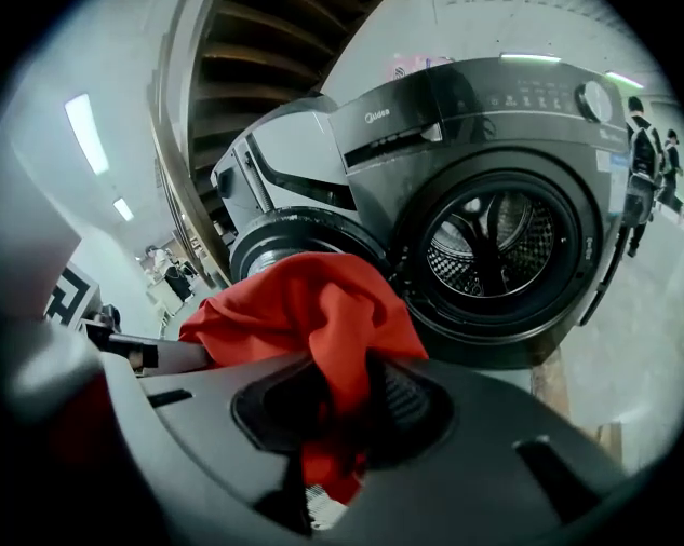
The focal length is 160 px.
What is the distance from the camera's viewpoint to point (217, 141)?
37.00 inches

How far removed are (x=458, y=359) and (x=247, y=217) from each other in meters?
1.019

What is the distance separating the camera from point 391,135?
22.2 centimetres

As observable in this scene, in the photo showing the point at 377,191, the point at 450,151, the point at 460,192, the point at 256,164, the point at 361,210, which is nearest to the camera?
the point at 450,151

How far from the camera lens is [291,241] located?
1.068 ft

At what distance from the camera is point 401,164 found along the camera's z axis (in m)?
0.244

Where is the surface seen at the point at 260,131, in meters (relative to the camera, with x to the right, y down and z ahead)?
(-0.288, -0.495, 0.428)

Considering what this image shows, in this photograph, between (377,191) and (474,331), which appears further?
(474,331)

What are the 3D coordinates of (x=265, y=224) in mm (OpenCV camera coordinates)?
(-162, -101, 319)

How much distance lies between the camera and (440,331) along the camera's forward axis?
43.2cm

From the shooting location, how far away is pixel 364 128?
9.33 inches

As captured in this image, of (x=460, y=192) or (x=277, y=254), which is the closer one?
(x=460, y=192)

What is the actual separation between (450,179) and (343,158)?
21.3cm

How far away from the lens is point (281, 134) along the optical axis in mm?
432

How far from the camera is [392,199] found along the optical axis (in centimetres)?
29.5

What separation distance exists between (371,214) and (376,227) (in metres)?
0.032

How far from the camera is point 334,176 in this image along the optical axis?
51.0 centimetres

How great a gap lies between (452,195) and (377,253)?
17.9 cm

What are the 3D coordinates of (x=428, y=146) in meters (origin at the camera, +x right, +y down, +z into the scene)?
(0.138, -0.206, 0.203)

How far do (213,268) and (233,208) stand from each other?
1057 mm

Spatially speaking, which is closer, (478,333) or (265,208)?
(478,333)

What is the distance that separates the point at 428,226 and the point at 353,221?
0.495ft

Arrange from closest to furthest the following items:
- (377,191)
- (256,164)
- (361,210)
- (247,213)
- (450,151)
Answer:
(450,151) → (377,191) → (361,210) → (256,164) → (247,213)
